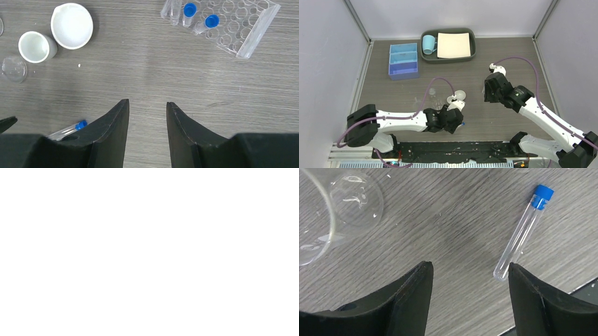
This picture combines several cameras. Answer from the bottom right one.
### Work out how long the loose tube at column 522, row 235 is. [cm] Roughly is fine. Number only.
9

